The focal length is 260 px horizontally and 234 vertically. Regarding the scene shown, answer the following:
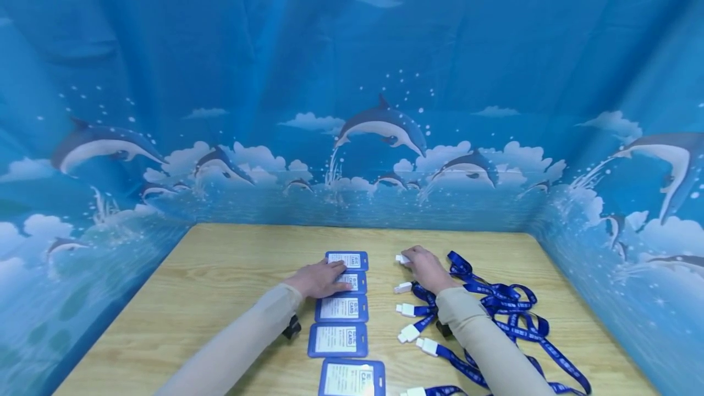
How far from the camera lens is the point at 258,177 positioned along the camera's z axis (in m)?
0.63

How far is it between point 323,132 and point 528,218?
24.26 inches

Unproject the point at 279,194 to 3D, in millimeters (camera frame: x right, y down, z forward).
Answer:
(-191, -11, 683)

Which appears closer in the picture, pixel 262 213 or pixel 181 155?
pixel 181 155

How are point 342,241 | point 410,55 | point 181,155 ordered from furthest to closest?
1. point 342,241
2. point 181,155
3. point 410,55

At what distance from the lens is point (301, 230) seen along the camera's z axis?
76.1cm

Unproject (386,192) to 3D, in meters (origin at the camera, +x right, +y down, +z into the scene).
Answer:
(0.087, -0.017, 0.661)

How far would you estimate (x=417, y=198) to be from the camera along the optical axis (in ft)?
2.19

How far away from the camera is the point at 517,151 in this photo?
56.9 centimetres

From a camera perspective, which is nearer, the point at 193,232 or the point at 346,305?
the point at 346,305

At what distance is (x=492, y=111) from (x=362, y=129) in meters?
0.25

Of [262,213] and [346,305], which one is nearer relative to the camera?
[346,305]

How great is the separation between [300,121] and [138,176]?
1.289ft

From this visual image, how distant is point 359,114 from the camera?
20.33 inches

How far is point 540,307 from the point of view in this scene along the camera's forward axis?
564mm

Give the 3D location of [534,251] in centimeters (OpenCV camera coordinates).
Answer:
(49.5, 16.1, 71.2)

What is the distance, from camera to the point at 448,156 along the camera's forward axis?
1.892 ft

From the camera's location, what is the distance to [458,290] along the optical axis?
1.570ft

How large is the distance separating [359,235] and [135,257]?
0.55 m

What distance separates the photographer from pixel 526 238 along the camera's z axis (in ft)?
2.46

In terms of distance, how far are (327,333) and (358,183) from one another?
36.4cm

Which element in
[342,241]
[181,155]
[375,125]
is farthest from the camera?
[342,241]

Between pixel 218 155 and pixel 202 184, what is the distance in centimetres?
11.8
